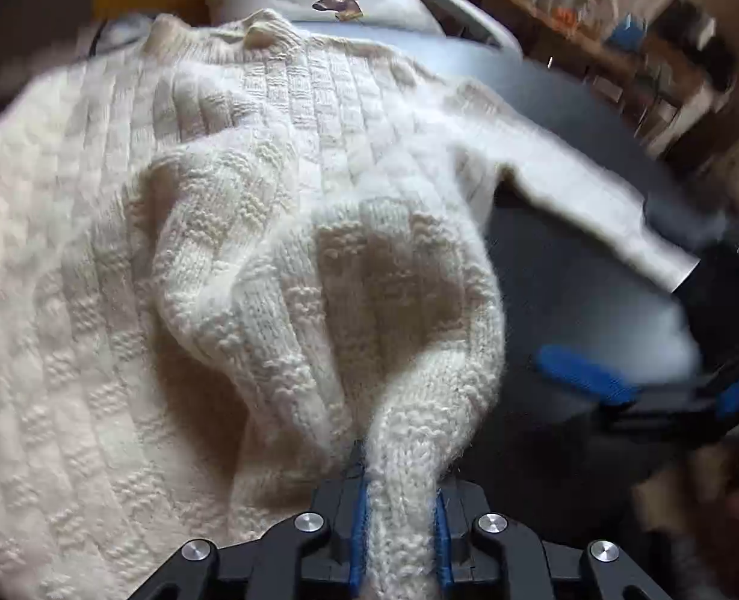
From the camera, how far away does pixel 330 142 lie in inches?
9.40

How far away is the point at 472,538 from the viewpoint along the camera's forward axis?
0.071 m

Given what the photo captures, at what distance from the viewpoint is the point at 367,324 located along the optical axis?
12.7cm

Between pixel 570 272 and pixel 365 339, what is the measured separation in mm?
208

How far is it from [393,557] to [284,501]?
0.179 feet

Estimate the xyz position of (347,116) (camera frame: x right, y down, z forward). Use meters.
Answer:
(-0.019, -0.142, 0.261)

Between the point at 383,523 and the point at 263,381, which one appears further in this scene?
the point at 263,381

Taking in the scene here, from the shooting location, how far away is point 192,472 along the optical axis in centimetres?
12.8

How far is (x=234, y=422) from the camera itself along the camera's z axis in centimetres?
14.3

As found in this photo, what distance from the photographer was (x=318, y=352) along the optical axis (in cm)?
12.1

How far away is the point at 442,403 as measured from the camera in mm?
103

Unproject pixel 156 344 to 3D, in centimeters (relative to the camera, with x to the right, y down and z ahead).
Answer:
(-9.7, 1.7, 14.7)

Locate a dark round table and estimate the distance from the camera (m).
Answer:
[567,290], 0.246 m

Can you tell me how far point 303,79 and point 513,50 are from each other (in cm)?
55.8

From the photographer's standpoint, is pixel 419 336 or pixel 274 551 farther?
pixel 419 336

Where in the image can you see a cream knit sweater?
(96,290)

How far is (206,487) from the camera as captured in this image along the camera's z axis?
127 millimetres

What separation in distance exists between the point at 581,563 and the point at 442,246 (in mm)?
103

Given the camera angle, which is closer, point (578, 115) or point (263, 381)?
point (263, 381)
